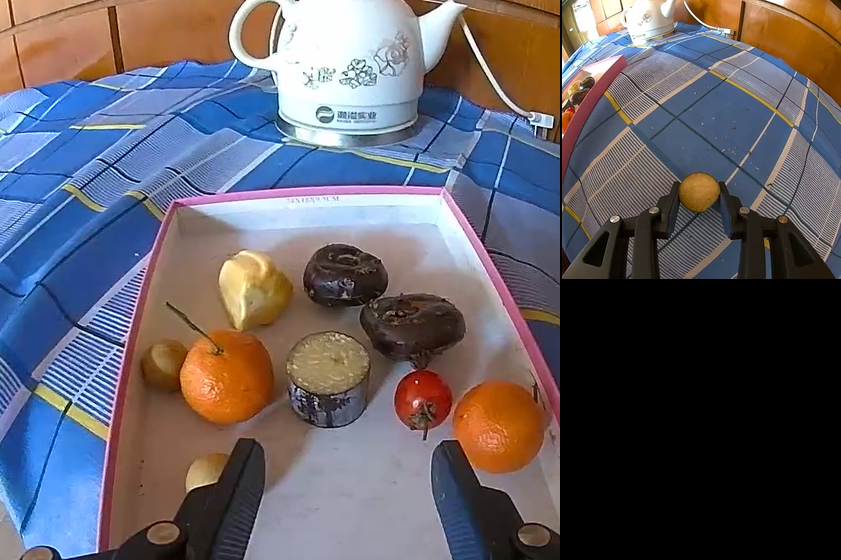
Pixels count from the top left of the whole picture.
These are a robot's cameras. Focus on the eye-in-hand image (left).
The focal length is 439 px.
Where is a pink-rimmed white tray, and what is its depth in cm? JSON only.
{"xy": [520, 330], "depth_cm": 20.3}
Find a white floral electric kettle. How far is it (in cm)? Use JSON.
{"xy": [350, 59], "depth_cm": 33.0}
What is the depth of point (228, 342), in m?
0.179
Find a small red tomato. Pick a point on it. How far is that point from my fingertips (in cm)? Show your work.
Where the fingertips would meet: pixel (345, 449), depth ~ 13.1 cm
Small red tomato: pixel (423, 397), depth ~ 18.0 cm
Ahead = object depth - fingertip depth = 18.0 - 13.1 = 4.9 cm
Right of the fingertips ~ 3.2 cm
Down from the fingertips ~ -0.9 cm
Distance = sqrt(ahead**2 + right**2 + down**2) = sqrt(4.9**2 + 3.2**2 + (-0.9)**2) = 5.9 cm
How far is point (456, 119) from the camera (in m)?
0.477
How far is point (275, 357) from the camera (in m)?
0.219
